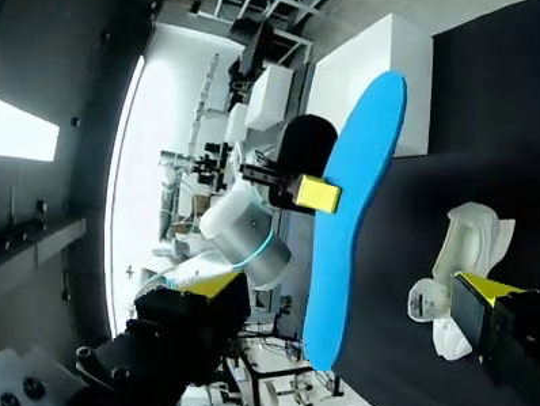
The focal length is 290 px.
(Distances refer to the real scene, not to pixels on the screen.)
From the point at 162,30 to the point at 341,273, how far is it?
208.79 inches

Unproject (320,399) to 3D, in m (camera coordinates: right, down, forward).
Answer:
(0.328, 1.895, 2.243)

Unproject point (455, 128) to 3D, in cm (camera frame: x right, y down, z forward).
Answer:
(36.1, -14.6, 46.3)

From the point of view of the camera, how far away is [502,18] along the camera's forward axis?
32.9 centimetres

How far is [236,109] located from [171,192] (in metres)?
1.094

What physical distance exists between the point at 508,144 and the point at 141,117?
4.804m

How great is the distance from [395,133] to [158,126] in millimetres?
4679

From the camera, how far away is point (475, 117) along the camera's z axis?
415 millimetres

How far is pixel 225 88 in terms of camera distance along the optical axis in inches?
165.50

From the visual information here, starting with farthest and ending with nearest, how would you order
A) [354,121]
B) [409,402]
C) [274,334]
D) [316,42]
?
[316,42]
[274,334]
[409,402]
[354,121]

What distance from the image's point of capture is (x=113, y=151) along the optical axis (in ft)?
13.580

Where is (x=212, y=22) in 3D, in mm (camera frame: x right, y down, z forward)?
(-1215, -3024, 4215)

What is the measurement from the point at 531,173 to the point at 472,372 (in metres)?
0.379

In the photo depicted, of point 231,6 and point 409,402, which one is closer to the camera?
point 409,402

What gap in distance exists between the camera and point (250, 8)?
403.8cm

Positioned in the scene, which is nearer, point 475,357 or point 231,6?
point 475,357

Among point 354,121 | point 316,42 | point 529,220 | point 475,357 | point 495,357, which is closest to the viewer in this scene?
point 495,357

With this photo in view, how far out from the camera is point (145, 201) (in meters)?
4.361

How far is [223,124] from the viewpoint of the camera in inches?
162.51

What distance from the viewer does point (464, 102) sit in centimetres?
44.0

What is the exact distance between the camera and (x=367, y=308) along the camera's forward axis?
681 mm

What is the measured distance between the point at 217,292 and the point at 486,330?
0.090 meters

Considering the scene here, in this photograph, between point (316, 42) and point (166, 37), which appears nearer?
point (316, 42)
